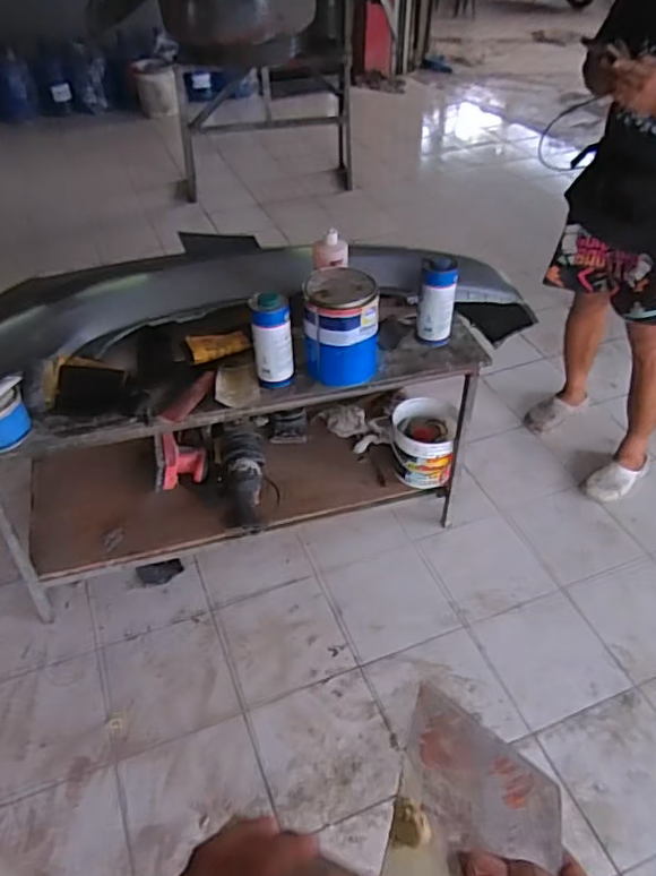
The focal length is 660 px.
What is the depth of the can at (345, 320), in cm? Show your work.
Endpoints: (341, 267), (341, 387)
True size ≈ 26.6 cm
Size in pixels = 387 − 267 = 120 px
Depth = focal length × true size / size in pixels = 660 × 26.6 / 120 = 146.3 cm
